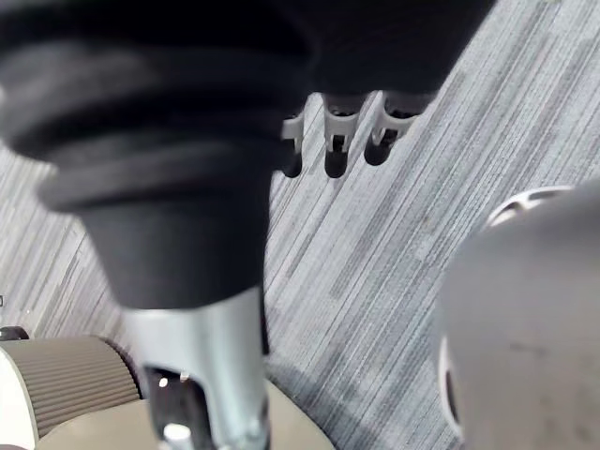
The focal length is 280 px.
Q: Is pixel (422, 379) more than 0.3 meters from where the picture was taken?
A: yes
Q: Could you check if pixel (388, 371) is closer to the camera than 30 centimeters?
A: no
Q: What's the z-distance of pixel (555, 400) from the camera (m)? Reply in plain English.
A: The camera sees pixel (555, 400) at a depth of 0.106 meters.
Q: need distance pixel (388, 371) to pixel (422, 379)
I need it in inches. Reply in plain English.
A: The distance separating pixel (388, 371) and pixel (422, 379) is roughly 2.0 inches.
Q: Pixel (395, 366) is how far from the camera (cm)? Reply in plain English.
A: Seen from the camera, pixel (395, 366) lies at a depth of 46.6 centimeters.
